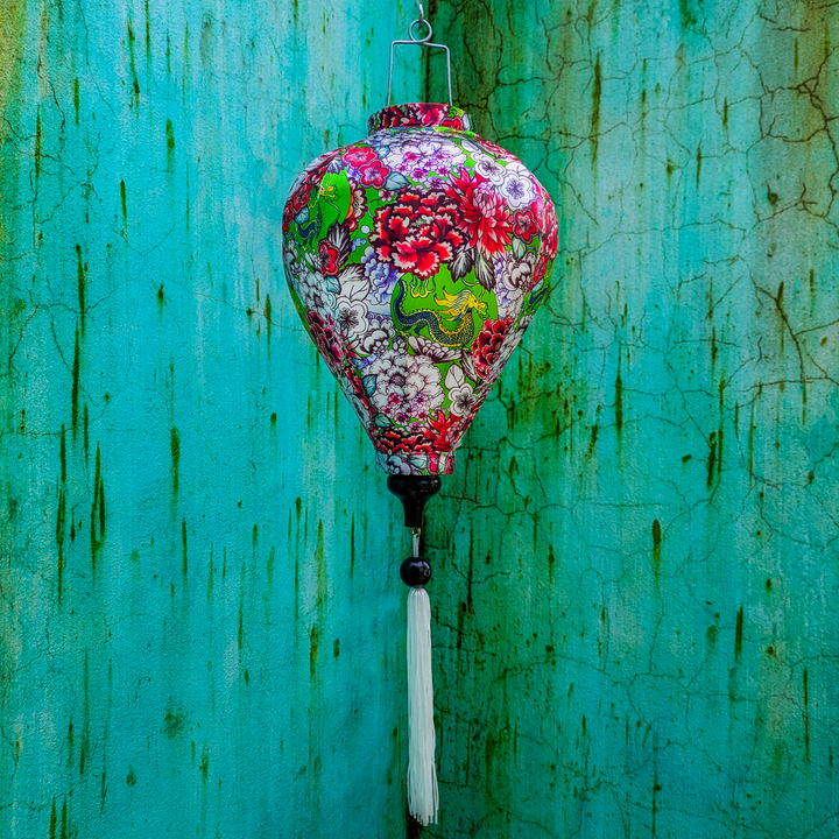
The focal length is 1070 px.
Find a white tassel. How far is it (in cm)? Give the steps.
Location: (420, 712)
Opposite edges: (417, 586), (422, 824)
Size in pixels = √((422 − 417)² + (824 − 586)²) = 238 px
Physical size ≈ 25.8 cm
Distance from the camera = focal length × physical size / size in pixels = 1070 × 25.8 / 238 = 116.0 cm
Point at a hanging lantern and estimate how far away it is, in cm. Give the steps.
Location: (416, 316)
Opposite edges: (422, 19), (422, 823)
Size in pixels = 823 − 19 = 804 px
Physical size ≈ 78.8 cm
Distance from the camera = focal length × physical size / size in pixels = 1070 × 78.8 / 804 = 104.9 cm
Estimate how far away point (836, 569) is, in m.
1.372
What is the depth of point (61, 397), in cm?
112.1
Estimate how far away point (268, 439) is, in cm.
137.2
